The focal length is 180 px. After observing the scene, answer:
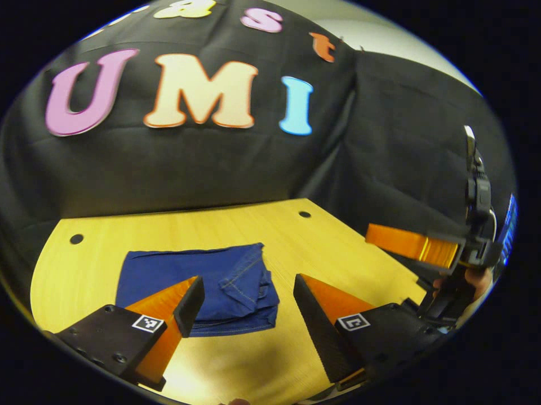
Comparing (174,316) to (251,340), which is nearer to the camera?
(174,316)

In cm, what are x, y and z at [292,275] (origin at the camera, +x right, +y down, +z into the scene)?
(5.5, 19.6, 39.3)

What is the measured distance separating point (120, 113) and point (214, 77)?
0.914ft

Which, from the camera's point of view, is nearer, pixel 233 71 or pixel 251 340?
pixel 251 340

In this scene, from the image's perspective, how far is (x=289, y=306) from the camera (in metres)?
0.30

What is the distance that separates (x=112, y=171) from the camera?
348 millimetres

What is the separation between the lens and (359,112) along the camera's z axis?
0.74 m

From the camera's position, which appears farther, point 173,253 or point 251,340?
point 173,253

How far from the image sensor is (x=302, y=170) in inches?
28.94

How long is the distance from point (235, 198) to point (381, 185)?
0.68 m

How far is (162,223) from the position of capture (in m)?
0.47

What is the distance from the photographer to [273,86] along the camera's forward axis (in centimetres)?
47.0

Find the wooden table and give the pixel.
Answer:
(328, 235)

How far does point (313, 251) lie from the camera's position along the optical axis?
0.50m

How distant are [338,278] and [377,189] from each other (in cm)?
57.3

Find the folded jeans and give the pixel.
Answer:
(209,281)

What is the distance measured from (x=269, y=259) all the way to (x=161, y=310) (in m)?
0.38

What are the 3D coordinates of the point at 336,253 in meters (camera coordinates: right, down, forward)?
(0.205, 0.173, 0.505)

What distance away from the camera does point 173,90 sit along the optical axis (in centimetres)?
33.3
